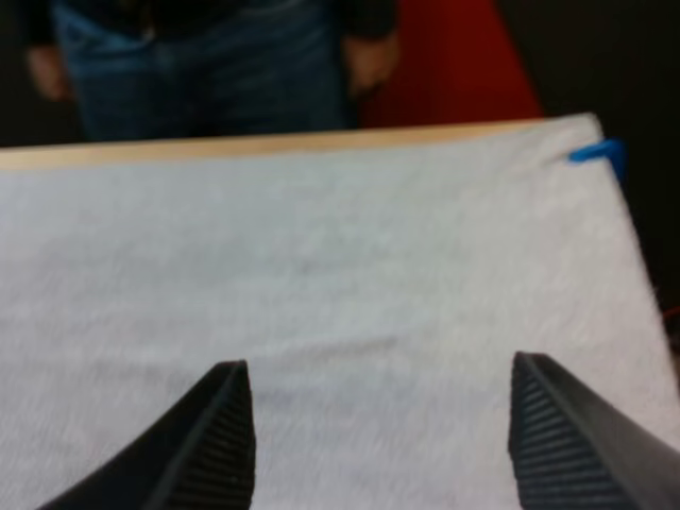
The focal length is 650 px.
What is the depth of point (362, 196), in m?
0.685
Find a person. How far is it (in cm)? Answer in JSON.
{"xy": [203, 63], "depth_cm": 81.1}
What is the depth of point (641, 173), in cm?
122.1
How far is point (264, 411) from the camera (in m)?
0.503
